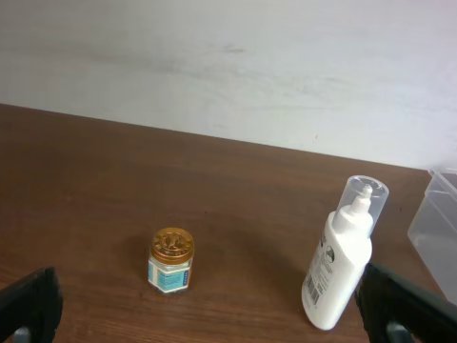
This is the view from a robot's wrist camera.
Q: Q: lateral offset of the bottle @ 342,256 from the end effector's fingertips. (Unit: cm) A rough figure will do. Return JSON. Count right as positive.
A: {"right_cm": 10}
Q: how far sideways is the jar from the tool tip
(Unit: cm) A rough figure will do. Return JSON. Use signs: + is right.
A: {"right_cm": -4}
